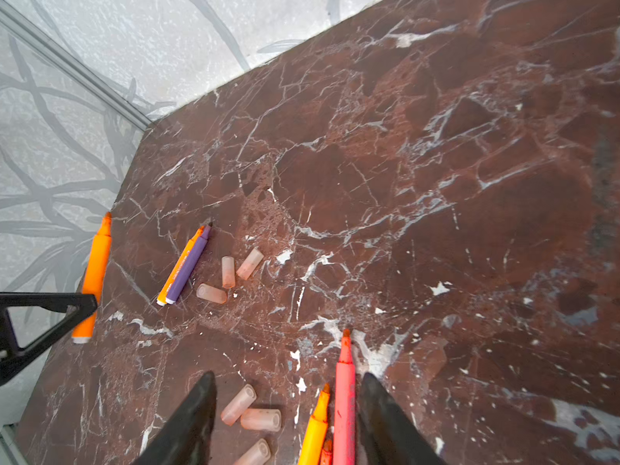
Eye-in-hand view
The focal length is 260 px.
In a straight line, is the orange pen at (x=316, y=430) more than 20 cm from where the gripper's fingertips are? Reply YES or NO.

NO.

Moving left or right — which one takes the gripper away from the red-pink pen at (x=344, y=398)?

left

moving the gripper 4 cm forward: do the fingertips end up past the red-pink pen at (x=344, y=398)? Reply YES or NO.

NO.

